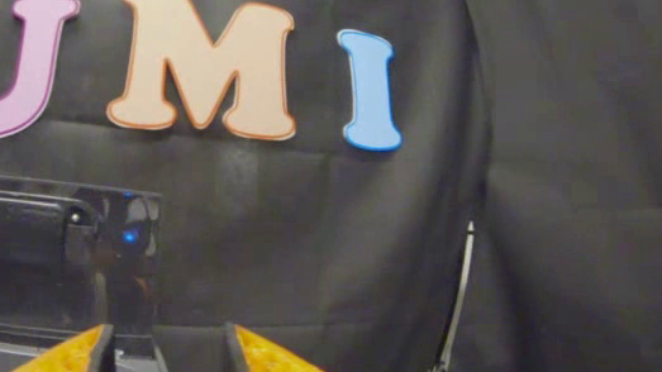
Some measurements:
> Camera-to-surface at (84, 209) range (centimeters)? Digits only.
37.9
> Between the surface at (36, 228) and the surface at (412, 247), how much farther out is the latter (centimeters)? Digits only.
49.9
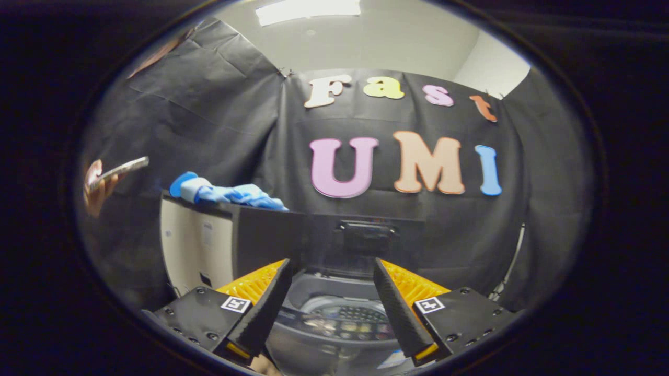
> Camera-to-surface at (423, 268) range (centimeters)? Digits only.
58.1
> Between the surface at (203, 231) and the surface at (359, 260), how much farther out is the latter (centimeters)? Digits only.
22.4
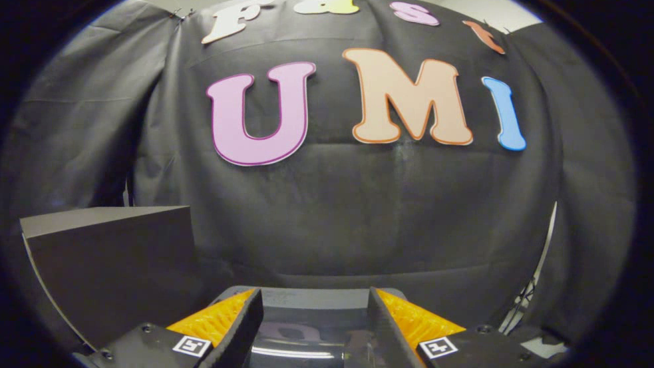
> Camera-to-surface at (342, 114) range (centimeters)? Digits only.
46.4
